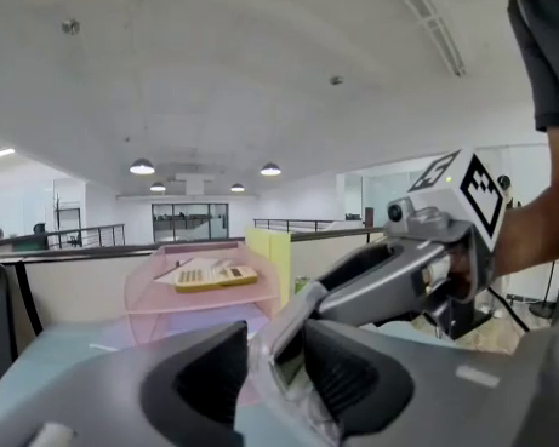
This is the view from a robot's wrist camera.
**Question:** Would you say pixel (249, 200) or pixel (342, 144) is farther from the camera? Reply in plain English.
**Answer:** Comparing how far pixel (249, 200) and pixel (342, 144) are from the camera, the farther is pixel (249, 200).

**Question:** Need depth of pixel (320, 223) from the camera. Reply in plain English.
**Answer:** The z-distance from the camera to pixel (320, 223) is 16.3 ft.

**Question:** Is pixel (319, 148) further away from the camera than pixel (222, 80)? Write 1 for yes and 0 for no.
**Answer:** 1

